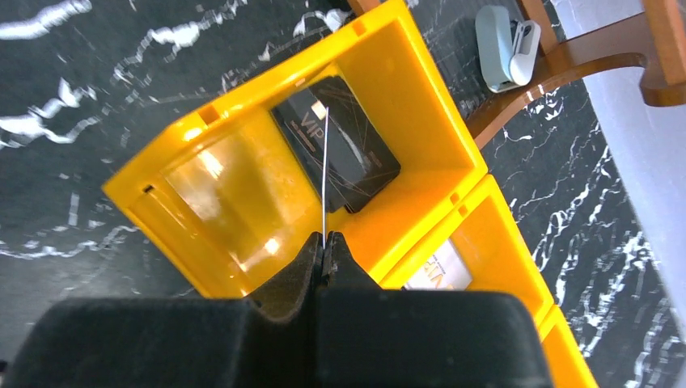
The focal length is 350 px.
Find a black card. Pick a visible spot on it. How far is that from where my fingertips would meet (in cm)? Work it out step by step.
Where the fingertips would meet: pixel (325, 239), depth ≈ 14.9 cm
Black card: pixel (363, 163), depth ≈ 26.1 cm
Forward = object depth - fingertip depth = 26.1 - 14.9 = 11.2 cm
Right of the fingertips ≈ 2.3 cm
Down from the fingertips ≈ -4.3 cm
Straight-line distance = sqrt(forward^2 + right^2 + down^2) = sqrt(11.2^2 + 2.3^2 + (-4.3)^2) = 12.2 cm
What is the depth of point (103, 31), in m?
0.195
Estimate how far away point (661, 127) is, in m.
0.394
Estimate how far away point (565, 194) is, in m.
0.388
